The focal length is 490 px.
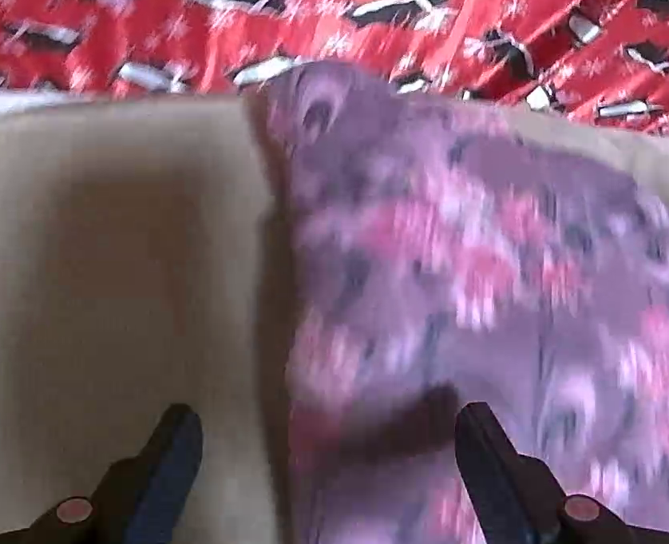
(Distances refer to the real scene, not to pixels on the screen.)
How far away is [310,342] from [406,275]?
0.108 feet

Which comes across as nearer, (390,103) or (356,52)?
(390,103)

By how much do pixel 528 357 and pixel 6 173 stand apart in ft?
0.710

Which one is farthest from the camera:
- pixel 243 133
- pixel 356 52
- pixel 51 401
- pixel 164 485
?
pixel 356 52

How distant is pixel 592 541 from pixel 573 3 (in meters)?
0.292

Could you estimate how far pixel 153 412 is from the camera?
15.1 cm

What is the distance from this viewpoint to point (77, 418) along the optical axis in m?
0.145

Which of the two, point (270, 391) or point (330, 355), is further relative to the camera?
point (270, 391)

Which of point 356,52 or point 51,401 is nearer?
point 51,401

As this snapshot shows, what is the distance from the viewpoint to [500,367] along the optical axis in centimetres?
13.0

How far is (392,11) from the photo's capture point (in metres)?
0.258

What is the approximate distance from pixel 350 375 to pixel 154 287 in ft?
0.271

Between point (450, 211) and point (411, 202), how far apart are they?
13mm

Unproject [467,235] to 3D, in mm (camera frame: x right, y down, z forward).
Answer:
(40, -11, 144)

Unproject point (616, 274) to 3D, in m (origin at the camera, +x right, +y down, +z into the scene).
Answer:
(0.099, 0.000, 0.153)

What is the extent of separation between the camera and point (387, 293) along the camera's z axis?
0.442 feet

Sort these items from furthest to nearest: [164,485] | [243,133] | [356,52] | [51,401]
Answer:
1. [356,52]
2. [243,133]
3. [51,401]
4. [164,485]

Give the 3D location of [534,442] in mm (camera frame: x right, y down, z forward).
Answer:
(57, 49, 126)

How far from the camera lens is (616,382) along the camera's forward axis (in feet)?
0.449

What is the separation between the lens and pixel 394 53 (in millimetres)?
288

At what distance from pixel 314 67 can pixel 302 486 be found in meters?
0.143

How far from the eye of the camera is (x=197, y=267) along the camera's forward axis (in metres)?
0.173

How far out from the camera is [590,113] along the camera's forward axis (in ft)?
1.066
